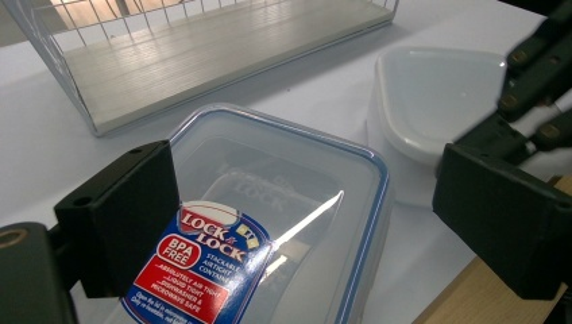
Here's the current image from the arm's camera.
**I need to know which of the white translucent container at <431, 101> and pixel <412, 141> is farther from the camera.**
the white translucent container at <431, 101>

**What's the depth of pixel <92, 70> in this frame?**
0.304 meters

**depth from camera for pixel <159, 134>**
0.264 meters

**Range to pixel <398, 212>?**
0.214 meters

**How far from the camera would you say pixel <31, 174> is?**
0.232 meters

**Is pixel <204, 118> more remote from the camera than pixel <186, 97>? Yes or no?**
no

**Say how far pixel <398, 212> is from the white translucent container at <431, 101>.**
0.082 meters

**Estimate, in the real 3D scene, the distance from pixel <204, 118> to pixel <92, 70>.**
0.212 meters

